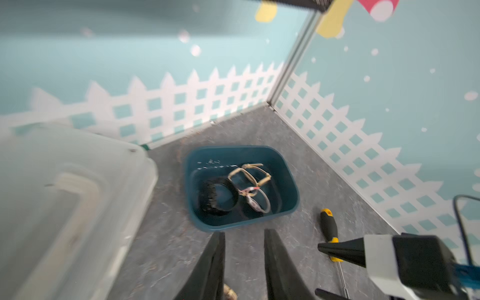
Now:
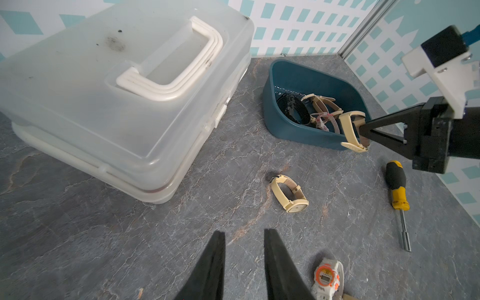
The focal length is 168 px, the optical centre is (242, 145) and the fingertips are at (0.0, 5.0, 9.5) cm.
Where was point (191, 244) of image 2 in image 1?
out of view
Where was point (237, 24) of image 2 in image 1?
[119, 161]
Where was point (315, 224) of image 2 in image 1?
out of view
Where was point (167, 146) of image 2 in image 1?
out of view
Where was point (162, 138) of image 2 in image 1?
out of view
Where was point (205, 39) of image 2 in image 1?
[75, 198]
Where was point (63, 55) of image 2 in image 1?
out of view
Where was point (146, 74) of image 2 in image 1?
out of view
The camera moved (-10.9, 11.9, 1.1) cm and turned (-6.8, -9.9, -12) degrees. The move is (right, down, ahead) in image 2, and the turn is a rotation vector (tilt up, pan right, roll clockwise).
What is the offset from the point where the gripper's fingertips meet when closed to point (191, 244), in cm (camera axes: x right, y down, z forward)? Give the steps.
Same point in image 1: out of view, so can't triangulate
Depth by eye ≈ 21.7 cm
Right of the camera ≈ -6.6 cm
Down from the camera ≈ 12.0 cm
Offset = (right, down, depth) - fingertips = (-6.6, 12.0, 21.7) - (0.0, 5.0, 9.5) = (-6.6, 7.0, 12.2) cm
If I closed now, would that point be between the fingertips? no
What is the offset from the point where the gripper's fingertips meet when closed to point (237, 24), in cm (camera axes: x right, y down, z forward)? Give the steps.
Same point in image 1: (119, 161)
Lens distortion: small, but non-square pixels can throw off triangulation
Depth by eye ≈ 22.8 cm
Right of the camera ≈ -0.7 cm
Down from the camera ≈ -15.4 cm
Offset = (right, down, depth) - fingertips = (-0.7, -15.4, 22.8) - (0.0, 5.0, 9.5) = (-0.7, -20.4, 13.3) cm
If I closed now, would that point be between the fingertips? no
